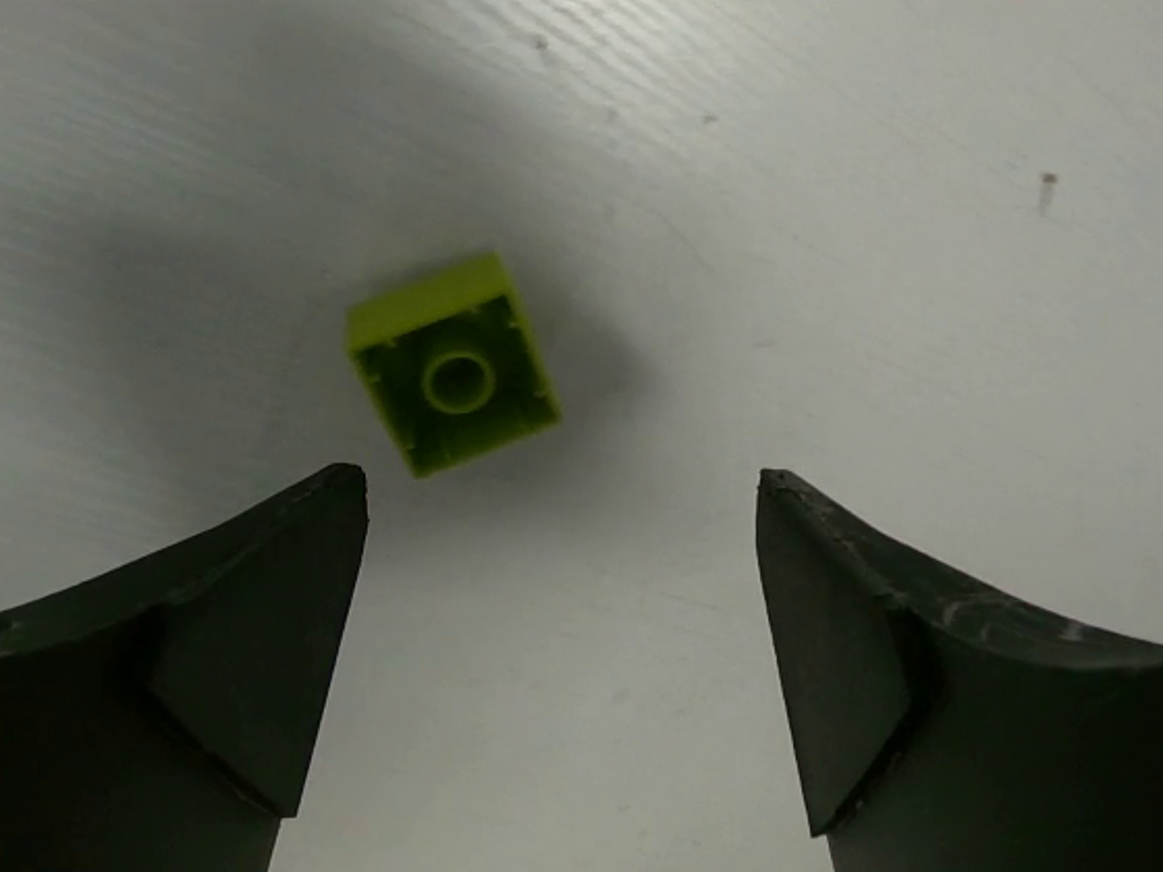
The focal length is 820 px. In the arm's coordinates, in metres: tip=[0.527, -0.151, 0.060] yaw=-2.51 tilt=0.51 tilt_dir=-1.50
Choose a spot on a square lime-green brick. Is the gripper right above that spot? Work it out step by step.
Square lime-green brick: pixel (443, 353)
Spot straight below the gripper: (538, 444)
Error right in the image ≈ -0.017 m
Error up in the image ≈ 0.022 m
Image right, in the arm's axes = (cos(yaw), sin(yaw)) = (cos(-2.51), sin(-2.51)) = (-0.807, -0.590)
Image up, in the arm's axes = (-sin(yaw), cos(yaw)) = (0.590, -0.807)
Move = error right · image right + error up · image up = -0.017 · (-0.807, -0.590) + 0.022 · (0.590, -0.807) = (0.027, -0.008) m
New position = tip + move = (0.527, -0.151) + (0.027, -0.008) = (0.554, -0.159) m
Distance to move = √(0.027² + (-0.008)²) = 0.028 m
Lined up (within 0.02 m)? 0.028 ≥ 0.02, so no
